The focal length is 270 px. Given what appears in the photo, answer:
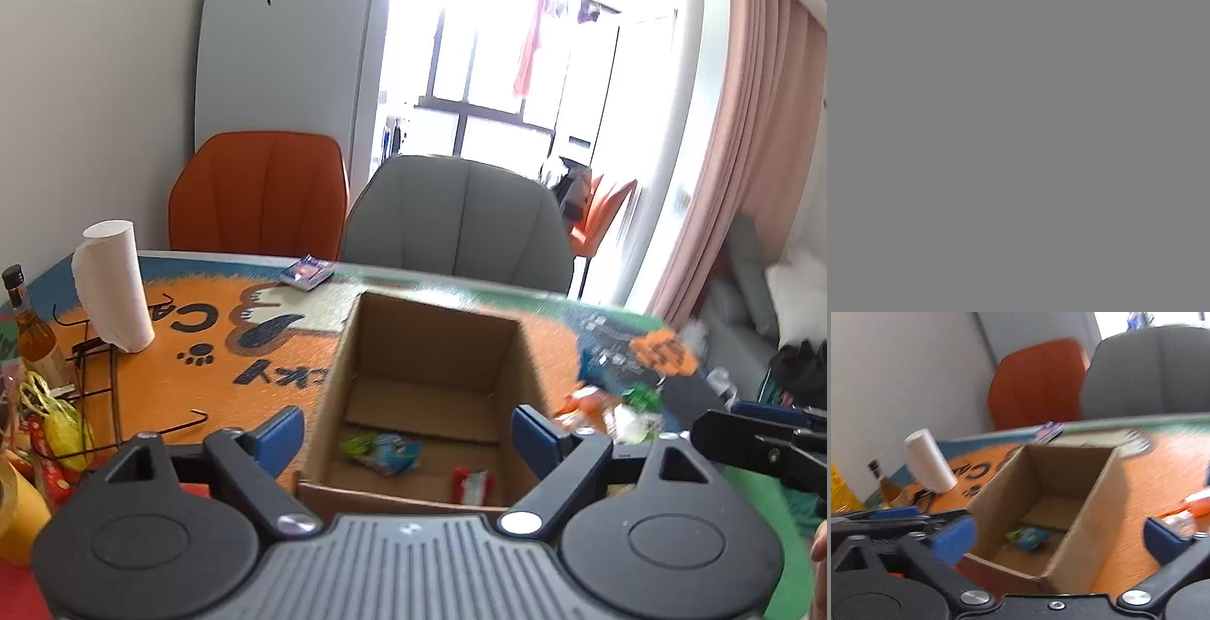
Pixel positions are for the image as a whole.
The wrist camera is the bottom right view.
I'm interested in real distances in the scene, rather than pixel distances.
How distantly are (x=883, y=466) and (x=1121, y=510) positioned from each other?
806mm

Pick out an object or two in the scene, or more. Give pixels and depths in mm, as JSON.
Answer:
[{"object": "blue-green snack packet", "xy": [1030, 538], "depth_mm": 353}]

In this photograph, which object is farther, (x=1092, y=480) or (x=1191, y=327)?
(x=1191, y=327)

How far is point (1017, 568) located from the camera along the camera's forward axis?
13.67 inches

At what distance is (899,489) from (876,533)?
475 mm

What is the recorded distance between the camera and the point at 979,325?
1.134m

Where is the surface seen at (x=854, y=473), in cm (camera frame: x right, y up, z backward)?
(-54.3, -2.9, -78.0)

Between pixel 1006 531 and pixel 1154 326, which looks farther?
pixel 1154 326

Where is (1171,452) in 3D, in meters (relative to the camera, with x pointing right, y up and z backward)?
(0.258, 0.022, -0.423)

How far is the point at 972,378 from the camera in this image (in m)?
1.146

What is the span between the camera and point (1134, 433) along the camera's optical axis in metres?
0.518

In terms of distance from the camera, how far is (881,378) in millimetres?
838

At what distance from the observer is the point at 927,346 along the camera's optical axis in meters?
0.961

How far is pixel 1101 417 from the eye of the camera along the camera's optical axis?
2.362 ft

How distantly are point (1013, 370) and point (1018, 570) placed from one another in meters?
0.871

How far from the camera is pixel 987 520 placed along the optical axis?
36.2 cm

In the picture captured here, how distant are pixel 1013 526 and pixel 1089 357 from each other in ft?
2.607
